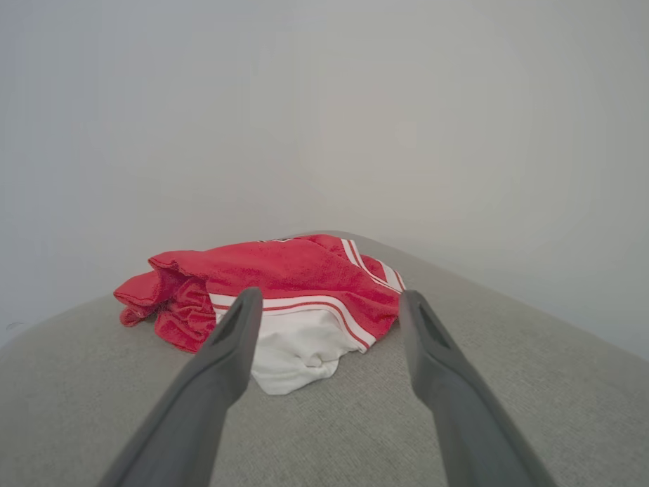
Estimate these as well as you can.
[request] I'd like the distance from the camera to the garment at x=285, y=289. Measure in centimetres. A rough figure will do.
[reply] 32 centimetres
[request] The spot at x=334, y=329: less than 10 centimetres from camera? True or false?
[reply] false
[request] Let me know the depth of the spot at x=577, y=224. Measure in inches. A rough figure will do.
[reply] 17 inches
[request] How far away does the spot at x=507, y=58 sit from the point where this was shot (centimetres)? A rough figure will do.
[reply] 42 centimetres
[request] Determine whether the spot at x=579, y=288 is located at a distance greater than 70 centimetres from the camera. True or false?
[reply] false
